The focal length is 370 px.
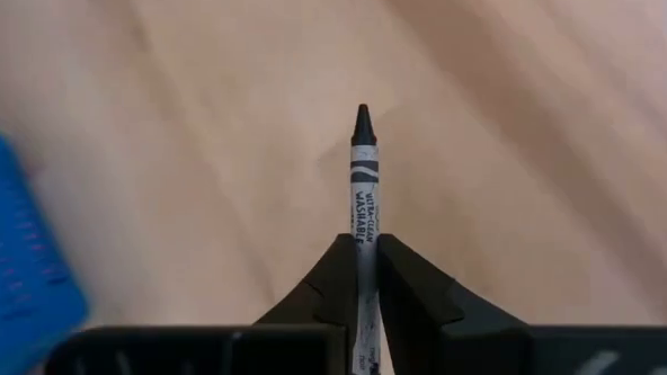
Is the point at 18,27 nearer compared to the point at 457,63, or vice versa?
the point at 457,63

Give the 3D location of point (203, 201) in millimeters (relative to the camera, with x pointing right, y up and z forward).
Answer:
(-63, -7, 178)

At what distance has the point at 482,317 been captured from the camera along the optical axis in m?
0.061

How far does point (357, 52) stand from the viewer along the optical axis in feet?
0.539

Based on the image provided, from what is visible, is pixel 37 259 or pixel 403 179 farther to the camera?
pixel 37 259

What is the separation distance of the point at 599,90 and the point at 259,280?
15.9cm

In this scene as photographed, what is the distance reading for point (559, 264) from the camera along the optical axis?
0.135 meters

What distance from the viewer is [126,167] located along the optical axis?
19.3 cm

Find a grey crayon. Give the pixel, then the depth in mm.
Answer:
[362, 178], 105 mm

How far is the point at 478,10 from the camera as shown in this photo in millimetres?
152

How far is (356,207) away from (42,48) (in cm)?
23.2

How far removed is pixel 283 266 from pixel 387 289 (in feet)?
0.266

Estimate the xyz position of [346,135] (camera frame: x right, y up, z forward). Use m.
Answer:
(0.006, 0.023, 0.162)

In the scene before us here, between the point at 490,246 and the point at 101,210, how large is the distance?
0.193 metres

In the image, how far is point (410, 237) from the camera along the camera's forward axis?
151 mm

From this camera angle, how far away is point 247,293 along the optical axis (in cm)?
16.8

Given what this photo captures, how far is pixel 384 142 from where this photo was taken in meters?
0.157
